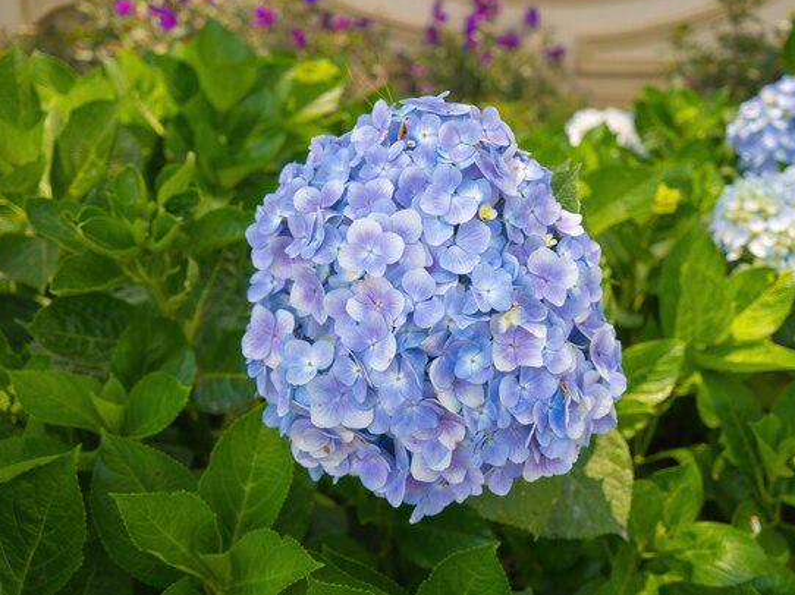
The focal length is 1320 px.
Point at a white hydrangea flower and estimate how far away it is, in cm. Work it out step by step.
Location: (609, 120)
Opposite edges: (569, 119), (641, 139)
Size in the image = sqrt((641 - 569)**2 + (139 - 119)**2) = 75 px
True size ~ 13.0 cm
Depth = focal length * true size / size in the image = 1320 * 13.0 / 75 = 228.8 cm
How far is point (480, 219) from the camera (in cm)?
102.2
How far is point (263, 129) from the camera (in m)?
1.510
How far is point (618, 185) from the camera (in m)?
1.413
